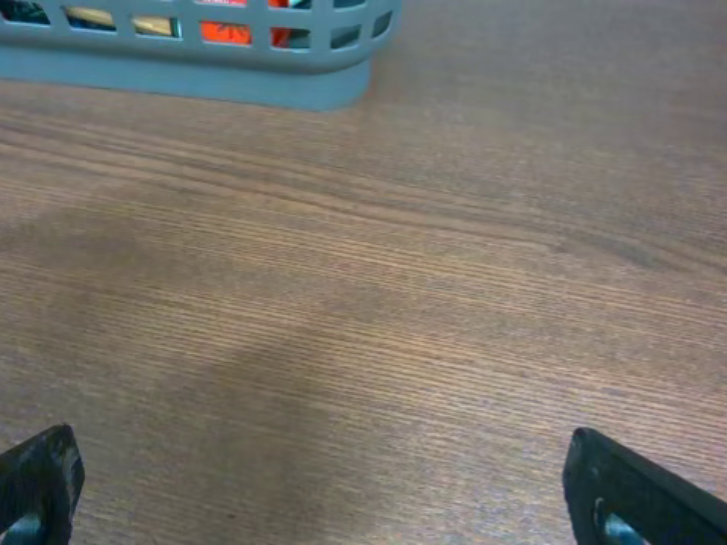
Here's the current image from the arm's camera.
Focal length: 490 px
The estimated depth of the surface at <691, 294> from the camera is 252 millimeters.
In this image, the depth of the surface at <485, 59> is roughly 352 millimeters.
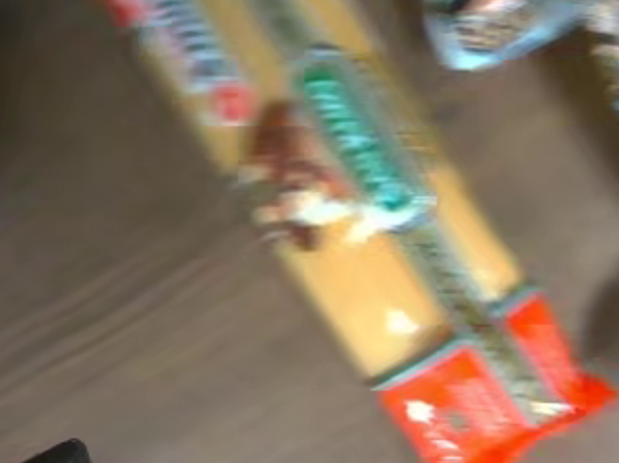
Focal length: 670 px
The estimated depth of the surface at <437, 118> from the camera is 294 millimeters.
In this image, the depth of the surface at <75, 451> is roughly 98 millimeters.
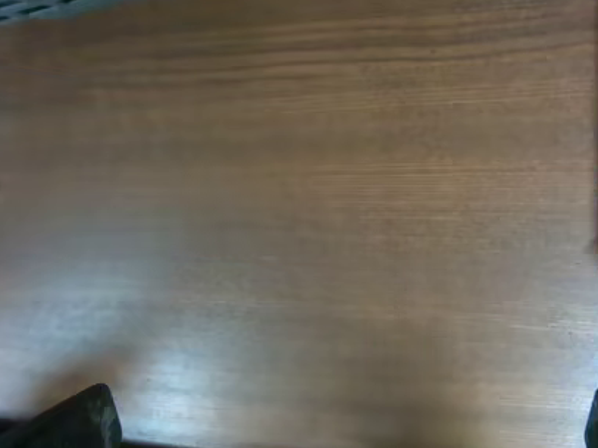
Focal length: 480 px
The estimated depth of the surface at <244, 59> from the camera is 355 millimeters.
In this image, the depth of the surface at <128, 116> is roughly 400 millimeters.
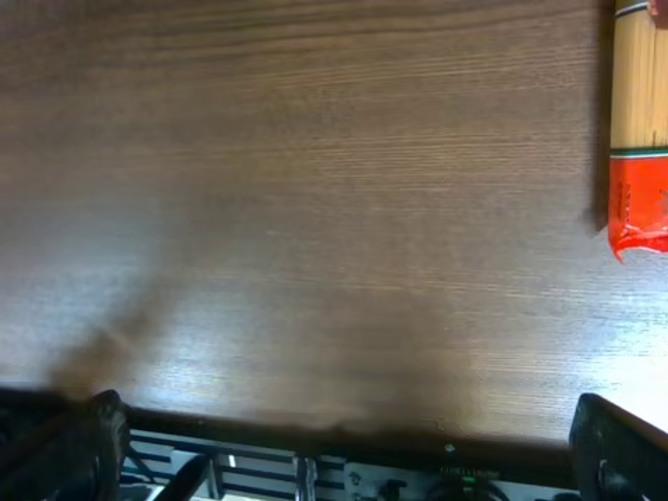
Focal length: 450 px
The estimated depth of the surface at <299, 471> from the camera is 397 millimeters.
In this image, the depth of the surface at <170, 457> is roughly 442 millimeters.
